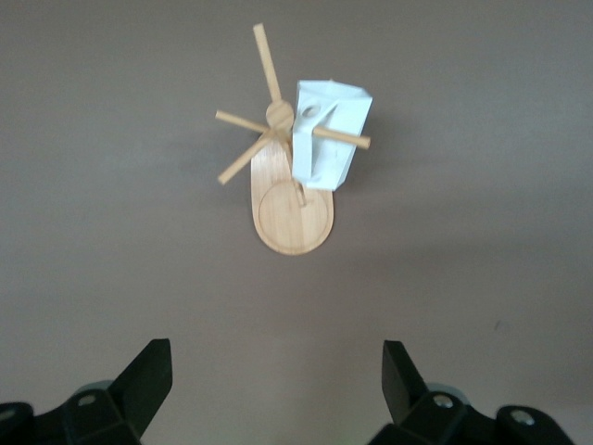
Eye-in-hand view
1. Calculate the end-effector-frame translation, excluding approach, that aligns the gripper with the spot seen at x=324, y=158. No need to be exact.
4 centimeters to the right, then 11 centimeters up
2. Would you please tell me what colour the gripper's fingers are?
The gripper's fingers are black.
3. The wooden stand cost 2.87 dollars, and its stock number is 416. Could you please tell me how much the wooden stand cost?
2.87 dollars
4. fingertips to the spot seen at x=324, y=158, forward component along the gripper's pointing direction only? No need to be exact.
22 centimeters
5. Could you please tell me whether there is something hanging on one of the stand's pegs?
Yes, an item is hanging on one of the pegs.
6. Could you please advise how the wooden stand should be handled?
Please hold it firmly by its central post or base, and take care not to bend the thin pegs.
